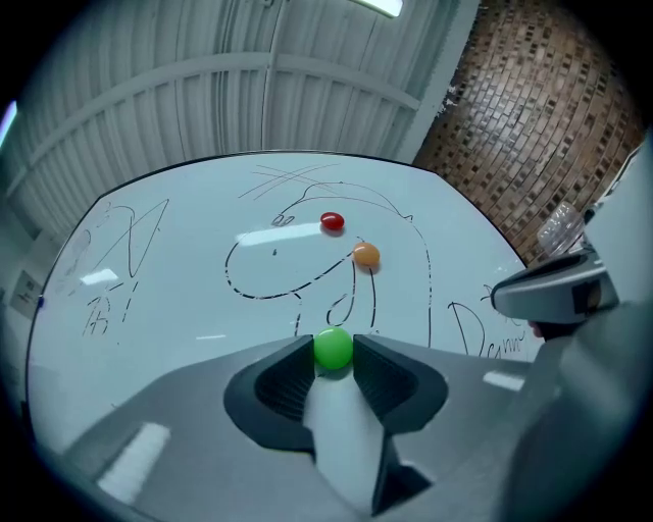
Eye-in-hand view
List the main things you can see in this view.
I can see a whiteboard with marker drawings, red, orange and green round objects, gripper jaws, a ribbed pale surface and a brown tiled surface.
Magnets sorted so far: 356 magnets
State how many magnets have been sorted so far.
So far, 356 magnets have been sorted.
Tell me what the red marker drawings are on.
The marker drawings are black, on a whiteboard.
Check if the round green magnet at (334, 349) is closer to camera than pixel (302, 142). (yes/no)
yes
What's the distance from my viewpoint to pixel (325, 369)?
around 4.4 inches
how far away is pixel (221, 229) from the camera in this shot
around 6.2 inches
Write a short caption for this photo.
Robot gripper at a scribbled whiteboard
